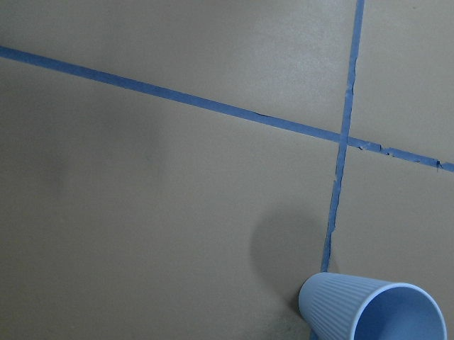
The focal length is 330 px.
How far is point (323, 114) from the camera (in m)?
0.361
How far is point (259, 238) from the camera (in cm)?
33.3
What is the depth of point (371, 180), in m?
0.369
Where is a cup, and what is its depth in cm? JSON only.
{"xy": [344, 307], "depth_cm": 25.3}
